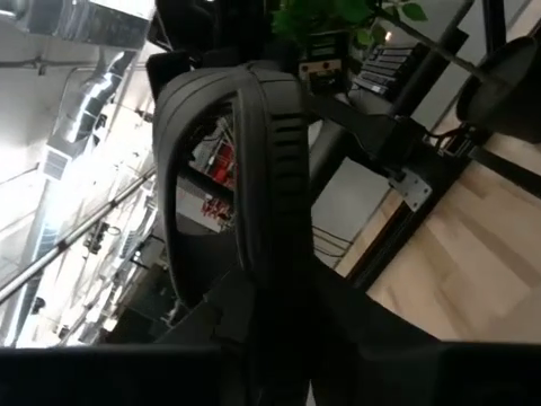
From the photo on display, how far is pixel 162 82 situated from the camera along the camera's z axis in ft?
1.078

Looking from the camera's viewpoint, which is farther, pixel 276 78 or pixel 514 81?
pixel 514 81

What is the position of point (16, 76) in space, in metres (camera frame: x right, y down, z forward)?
(-2.196, -1.097, 2.971)

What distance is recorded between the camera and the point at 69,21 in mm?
2750

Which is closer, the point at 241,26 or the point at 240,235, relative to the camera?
the point at 240,235

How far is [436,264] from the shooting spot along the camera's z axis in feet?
1.898

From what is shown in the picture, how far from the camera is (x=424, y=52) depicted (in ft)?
2.896

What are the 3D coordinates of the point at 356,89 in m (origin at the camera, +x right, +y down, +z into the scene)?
(0.257, -0.341, 1.125)

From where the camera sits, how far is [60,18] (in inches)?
104.09

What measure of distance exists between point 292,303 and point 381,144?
1.869 ft

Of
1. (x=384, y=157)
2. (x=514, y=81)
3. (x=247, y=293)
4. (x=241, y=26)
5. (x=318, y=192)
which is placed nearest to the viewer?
(x=247, y=293)

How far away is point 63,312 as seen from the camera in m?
4.541

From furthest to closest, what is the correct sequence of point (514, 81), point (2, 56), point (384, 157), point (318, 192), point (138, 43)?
point (138, 43) → point (2, 56) → point (318, 192) → point (384, 157) → point (514, 81)

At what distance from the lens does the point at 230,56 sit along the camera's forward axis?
1.023ft

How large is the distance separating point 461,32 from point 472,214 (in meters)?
0.511

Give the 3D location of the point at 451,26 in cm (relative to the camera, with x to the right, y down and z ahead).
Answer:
(40.2, -39.4, 84.6)

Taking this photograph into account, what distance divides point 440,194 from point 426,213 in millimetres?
41

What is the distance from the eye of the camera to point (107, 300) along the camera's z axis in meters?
4.753

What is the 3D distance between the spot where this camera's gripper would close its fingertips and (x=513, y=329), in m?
0.390

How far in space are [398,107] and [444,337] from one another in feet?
1.949

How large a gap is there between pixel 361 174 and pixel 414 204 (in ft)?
1.501

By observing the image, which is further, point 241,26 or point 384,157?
point 384,157

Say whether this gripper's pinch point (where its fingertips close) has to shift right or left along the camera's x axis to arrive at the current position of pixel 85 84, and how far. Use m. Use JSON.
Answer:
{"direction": "left", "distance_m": 1.970}

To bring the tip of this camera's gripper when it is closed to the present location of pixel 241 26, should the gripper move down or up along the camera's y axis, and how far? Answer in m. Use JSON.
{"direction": "up", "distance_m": 0.181}

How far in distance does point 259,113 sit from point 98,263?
526.6 centimetres

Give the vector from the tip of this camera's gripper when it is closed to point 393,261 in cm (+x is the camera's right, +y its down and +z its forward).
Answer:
(22.6, 8.8, 58.5)

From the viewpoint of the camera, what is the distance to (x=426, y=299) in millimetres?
559
